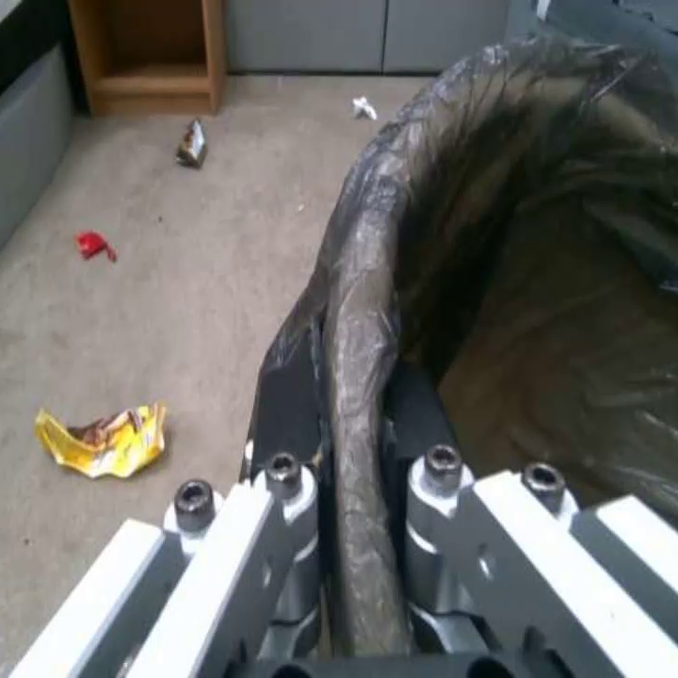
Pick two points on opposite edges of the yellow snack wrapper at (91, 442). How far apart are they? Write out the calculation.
True size ≈ 17.3 cm
Edges: (42, 445), (163, 439)
Size in the image = √((163 - 42)² + (445 - 439)²) = 121 px
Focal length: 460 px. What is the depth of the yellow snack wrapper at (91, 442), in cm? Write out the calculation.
Depth = focal length × true size / size in the image = 460 × 17.3 / 121 = 65.8 cm
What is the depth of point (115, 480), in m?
0.654
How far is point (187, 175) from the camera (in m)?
1.230
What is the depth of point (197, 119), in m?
1.413
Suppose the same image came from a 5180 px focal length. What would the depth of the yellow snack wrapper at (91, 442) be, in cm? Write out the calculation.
Depth = focal length × true size / size in the image = 5180 × 17.3 / 121 = 740.6 cm
